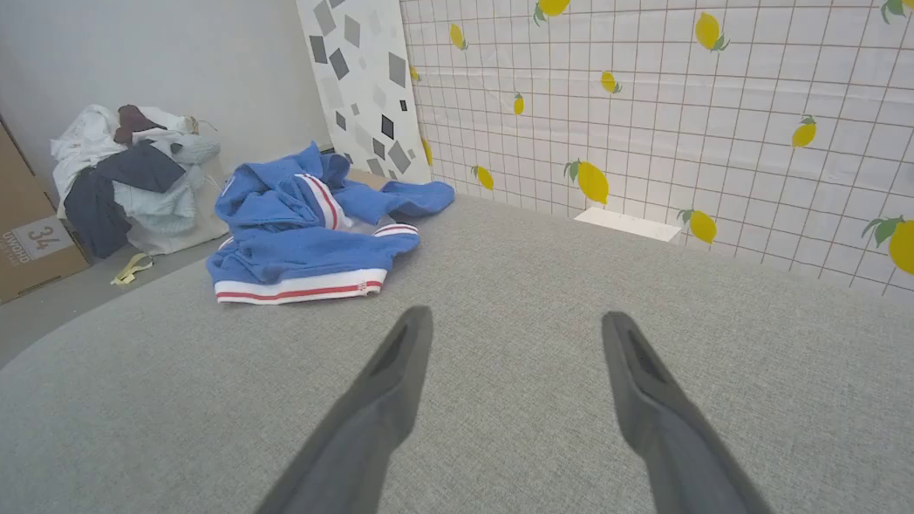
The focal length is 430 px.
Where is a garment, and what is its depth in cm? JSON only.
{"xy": [289, 259], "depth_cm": 33.5}
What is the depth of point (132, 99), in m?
1.384
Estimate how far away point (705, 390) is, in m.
0.235
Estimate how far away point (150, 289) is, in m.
0.411
